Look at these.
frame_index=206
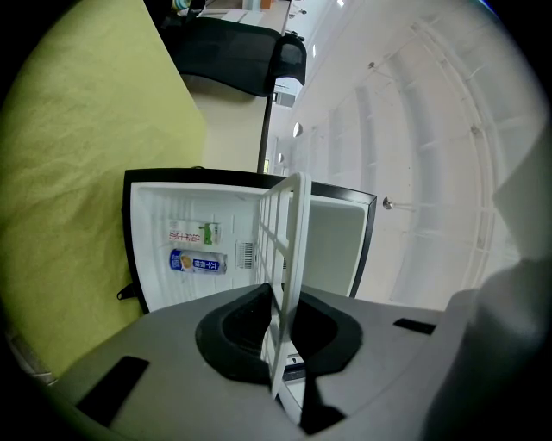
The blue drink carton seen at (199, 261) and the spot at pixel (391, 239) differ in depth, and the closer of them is the blue drink carton seen at (199, 261).
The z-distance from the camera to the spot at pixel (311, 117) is 3.05 m.
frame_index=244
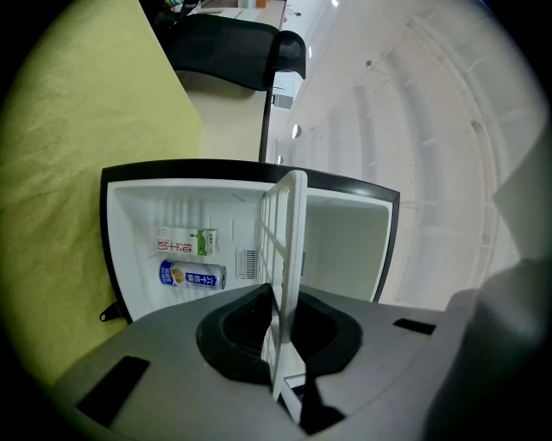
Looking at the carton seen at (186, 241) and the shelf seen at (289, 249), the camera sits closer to the shelf.
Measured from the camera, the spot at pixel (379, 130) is 1.91 m away.
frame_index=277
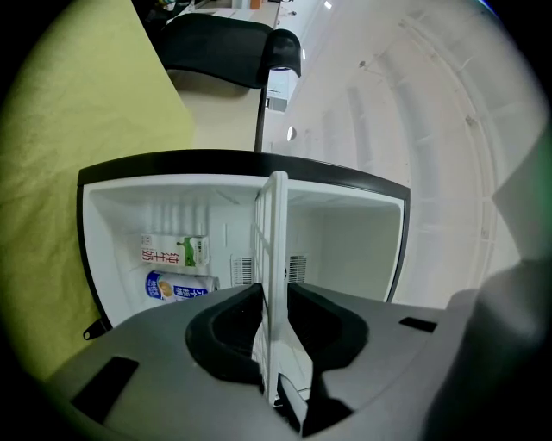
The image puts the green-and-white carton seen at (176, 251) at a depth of 0.17 m.
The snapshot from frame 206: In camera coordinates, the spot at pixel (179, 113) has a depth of 0.26 m.
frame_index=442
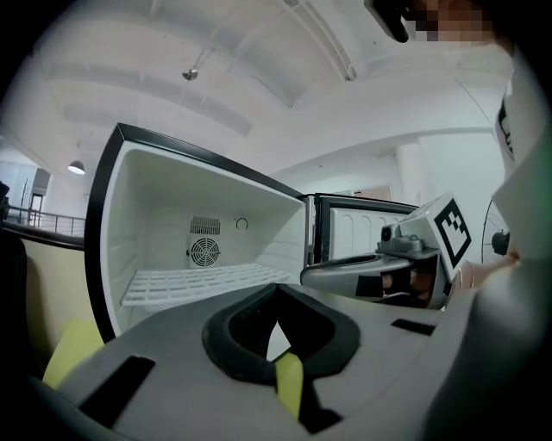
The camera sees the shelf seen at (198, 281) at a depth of 0.23 m.
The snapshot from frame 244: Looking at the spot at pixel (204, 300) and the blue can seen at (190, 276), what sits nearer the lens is the spot at pixel (204, 300).
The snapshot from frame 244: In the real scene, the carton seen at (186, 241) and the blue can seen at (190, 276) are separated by 0.07 m, point to point.
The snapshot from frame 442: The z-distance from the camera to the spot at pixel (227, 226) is 0.40 m.
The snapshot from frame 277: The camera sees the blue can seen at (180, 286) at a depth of 0.17 m.
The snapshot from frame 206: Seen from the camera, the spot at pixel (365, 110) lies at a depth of 2.09 m.
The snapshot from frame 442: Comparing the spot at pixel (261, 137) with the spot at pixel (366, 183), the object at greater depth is the spot at pixel (261, 137).
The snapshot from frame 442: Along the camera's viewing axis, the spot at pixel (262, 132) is 2.53 m out.
